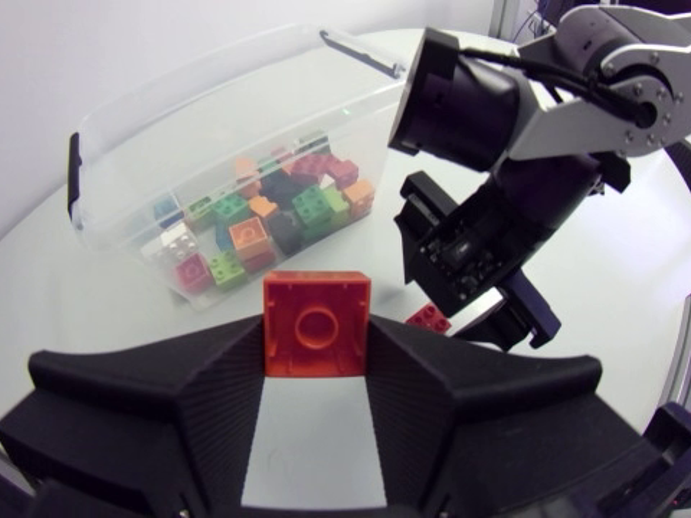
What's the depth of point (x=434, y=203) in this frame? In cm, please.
23.6 cm.
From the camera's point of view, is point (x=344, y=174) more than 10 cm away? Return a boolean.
True
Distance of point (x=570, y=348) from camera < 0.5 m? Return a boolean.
True
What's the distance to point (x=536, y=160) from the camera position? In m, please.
0.142 m.
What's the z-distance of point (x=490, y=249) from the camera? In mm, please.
181 mm.
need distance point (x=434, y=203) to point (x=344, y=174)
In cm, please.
8.8 cm.
